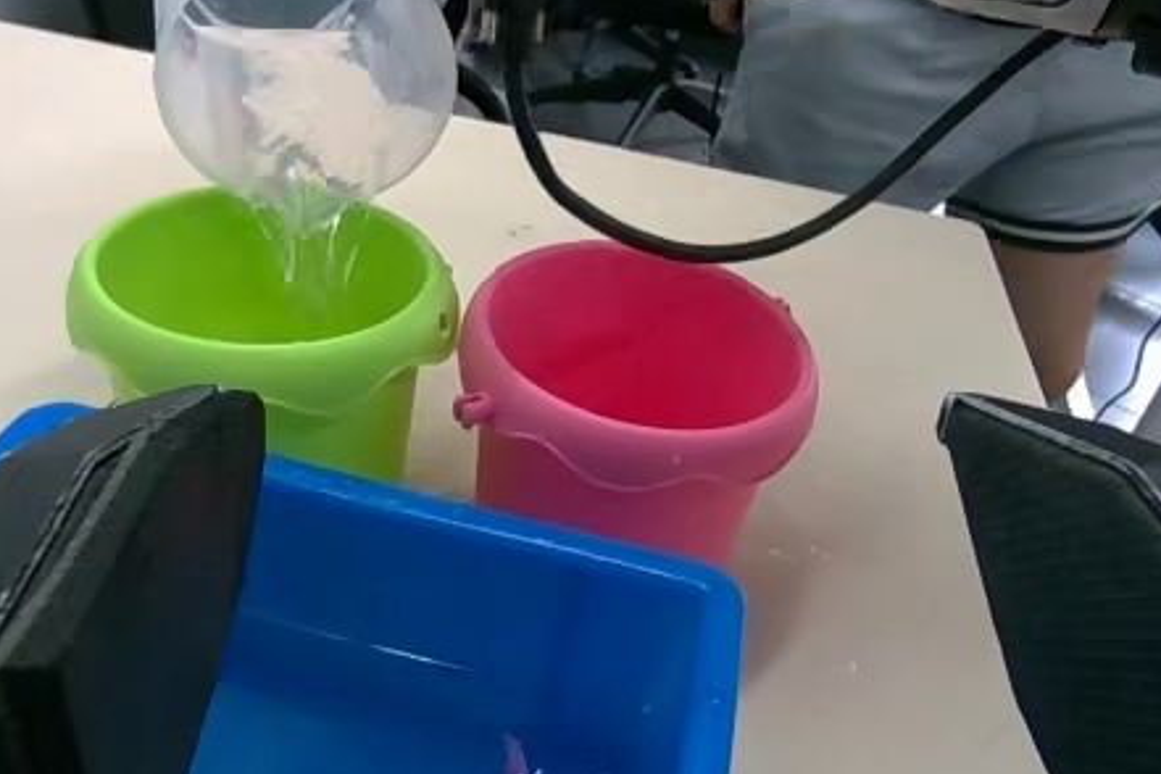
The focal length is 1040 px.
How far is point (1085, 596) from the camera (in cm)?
7.6
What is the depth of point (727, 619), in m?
0.25
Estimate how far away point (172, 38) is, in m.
0.29
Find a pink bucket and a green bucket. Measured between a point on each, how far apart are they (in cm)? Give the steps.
Pink bucket: at (638, 388), depth ≈ 37.0 cm
Green bucket: at (267, 317), depth ≈ 37.2 cm
Gap across the image ≈ 13.6 cm
Depth gap = 37.2 - 37.0 = 0.2 cm
Straight-line distance = √(gap across the image² + depth gap²) = √(13.6² + 0.2²) = 13.6 cm
